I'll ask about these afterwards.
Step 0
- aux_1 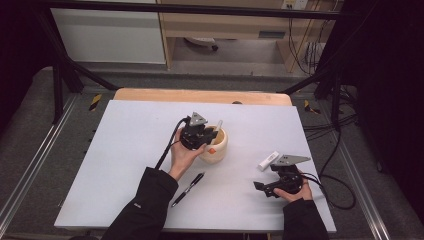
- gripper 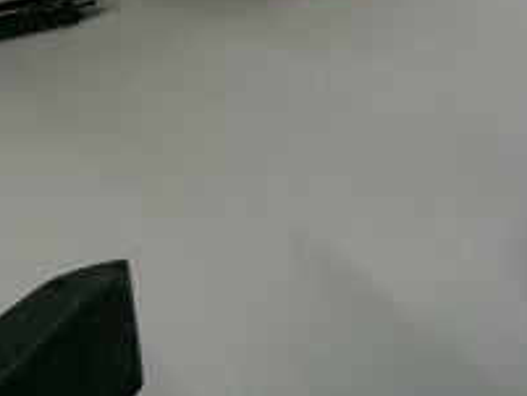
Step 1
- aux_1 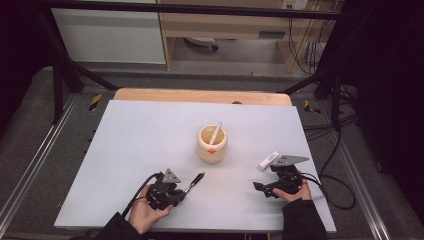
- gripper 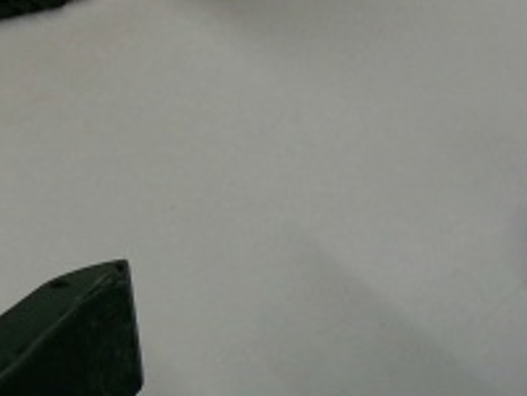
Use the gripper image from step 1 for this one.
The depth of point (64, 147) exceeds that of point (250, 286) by five centimetres.
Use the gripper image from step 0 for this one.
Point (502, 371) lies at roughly eleven centimetres from the camera.
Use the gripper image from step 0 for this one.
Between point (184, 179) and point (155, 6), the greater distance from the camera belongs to point (155, 6).
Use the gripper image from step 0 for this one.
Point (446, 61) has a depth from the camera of seventeen centimetres.
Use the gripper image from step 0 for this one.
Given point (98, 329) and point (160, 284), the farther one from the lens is point (160, 284).
